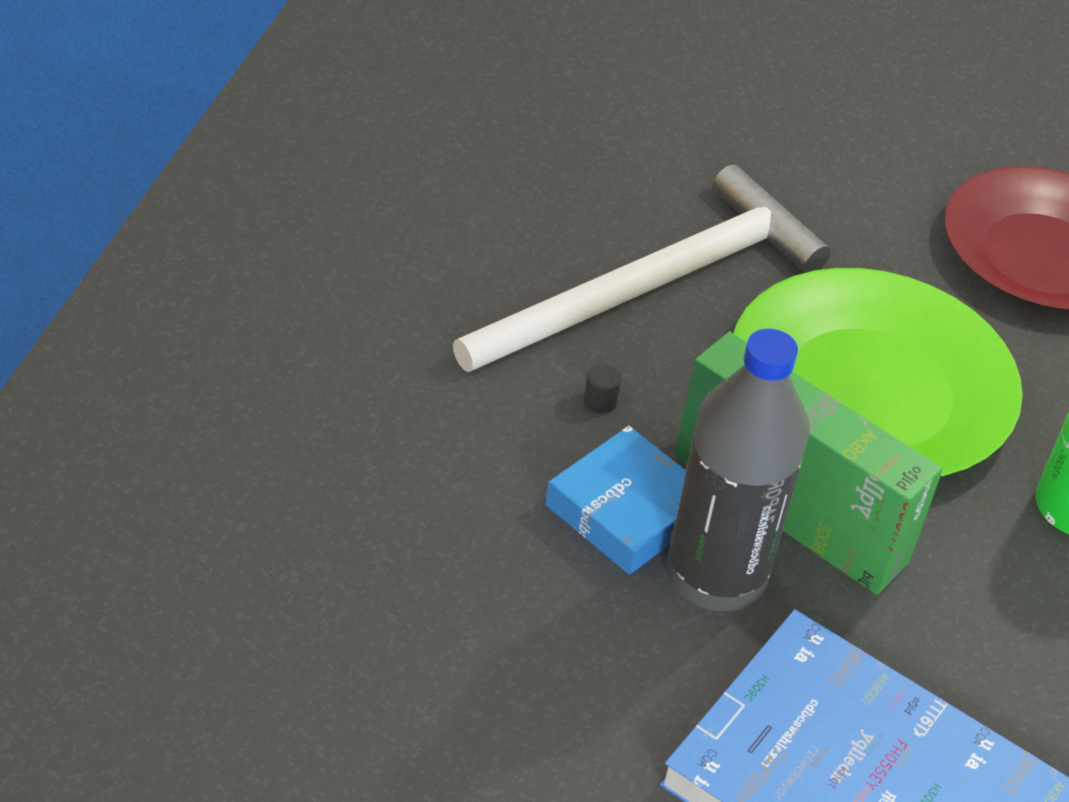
1. Work out how far the surface at 1059,241 is from the camera's viewpoint. [feet] Leave out the unit.
5.0
2. Ranking the plate at 898,358 and the bottle at 739,478 by distance from the camera, which comes out farther?
plate
3. Depth of the box at 621,498 from the viewer, in feet? Leave out the unit.
4.2
4. Which is the closer of the two, the surface at 336,341 or the surface at 882,69?
surface at 336,341
5. How far is the surface at 417,241 from me, looking through this camera, in feet? Leave out the unit.
4.8
6. Say the depth of the cylinder at 602,388. [feet] Leave out the unit.
4.4
7. How far does the camera sit from the surface at 786,320, in feet? Leave out the unit.
4.7
